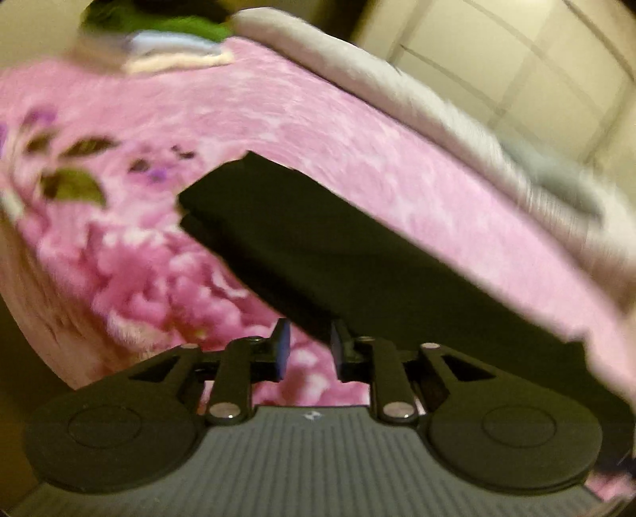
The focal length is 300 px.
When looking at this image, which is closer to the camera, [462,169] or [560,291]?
[560,291]

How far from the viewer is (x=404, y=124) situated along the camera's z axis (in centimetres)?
78.4

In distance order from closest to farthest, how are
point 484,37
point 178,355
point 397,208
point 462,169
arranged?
1. point 178,355
2. point 397,208
3. point 462,169
4. point 484,37

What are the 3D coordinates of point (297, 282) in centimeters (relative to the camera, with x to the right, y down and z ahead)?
(-1.2, 2.1, 22.0)

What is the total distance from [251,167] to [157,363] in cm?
24.2

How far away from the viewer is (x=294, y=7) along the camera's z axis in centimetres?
245.1

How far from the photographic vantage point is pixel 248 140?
1.181 feet

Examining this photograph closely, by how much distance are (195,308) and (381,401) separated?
150 millimetres

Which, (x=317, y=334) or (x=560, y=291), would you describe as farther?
(x=560, y=291)

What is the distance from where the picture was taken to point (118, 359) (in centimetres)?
15.1

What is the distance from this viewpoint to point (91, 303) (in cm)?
15.0

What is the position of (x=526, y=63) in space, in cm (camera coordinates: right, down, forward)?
(162.4, -145.4, 145.5)

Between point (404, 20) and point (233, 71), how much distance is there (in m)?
1.926

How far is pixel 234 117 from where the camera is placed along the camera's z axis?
1.293ft

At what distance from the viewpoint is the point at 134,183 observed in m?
0.217

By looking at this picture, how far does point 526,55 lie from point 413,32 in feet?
3.014

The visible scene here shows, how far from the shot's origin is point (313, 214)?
28.1 centimetres

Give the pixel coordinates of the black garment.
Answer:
(338, 255)
